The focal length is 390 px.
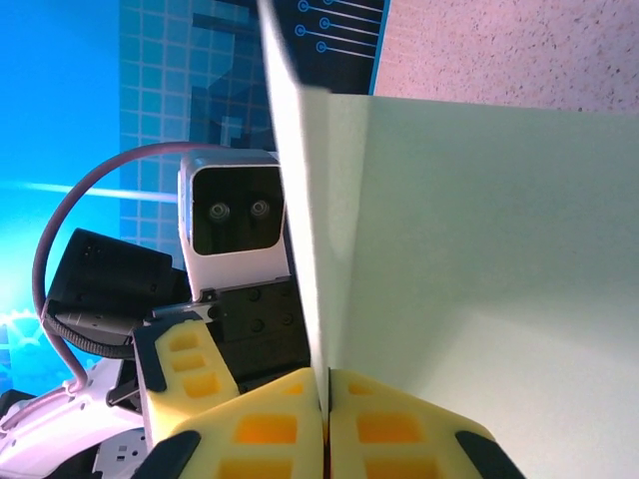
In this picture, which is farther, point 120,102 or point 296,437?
point 120,102

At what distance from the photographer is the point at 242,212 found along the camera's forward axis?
17.5 cm

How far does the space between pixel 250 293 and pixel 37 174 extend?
2.071 ft

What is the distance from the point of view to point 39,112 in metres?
0.602

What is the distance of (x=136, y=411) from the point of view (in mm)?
299

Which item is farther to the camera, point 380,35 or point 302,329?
point 380,35

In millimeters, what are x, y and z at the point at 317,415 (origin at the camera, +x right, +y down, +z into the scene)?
(-1, 30, 68)

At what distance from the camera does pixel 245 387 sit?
17.9 centimetres

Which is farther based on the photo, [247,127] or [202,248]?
[247,127]

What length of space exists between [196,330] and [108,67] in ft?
2.024

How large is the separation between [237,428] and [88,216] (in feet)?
2.372

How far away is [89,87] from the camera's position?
1.984 feet

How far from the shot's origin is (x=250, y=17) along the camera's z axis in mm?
622

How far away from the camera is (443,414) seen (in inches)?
2.66

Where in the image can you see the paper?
(479,249)

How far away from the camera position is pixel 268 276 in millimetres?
195

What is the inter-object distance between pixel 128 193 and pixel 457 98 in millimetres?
549

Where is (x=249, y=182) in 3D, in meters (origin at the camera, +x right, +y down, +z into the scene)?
(-0.031, -0.027, 0.169)
